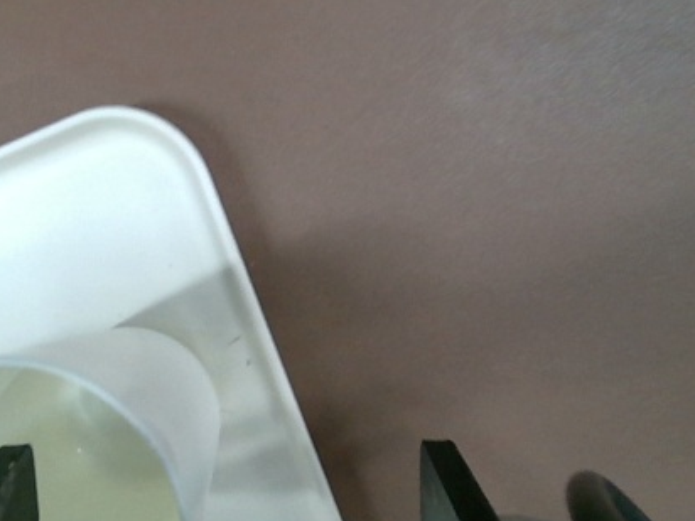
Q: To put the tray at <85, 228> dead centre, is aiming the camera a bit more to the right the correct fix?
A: no
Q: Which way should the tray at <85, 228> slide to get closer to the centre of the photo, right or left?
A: right
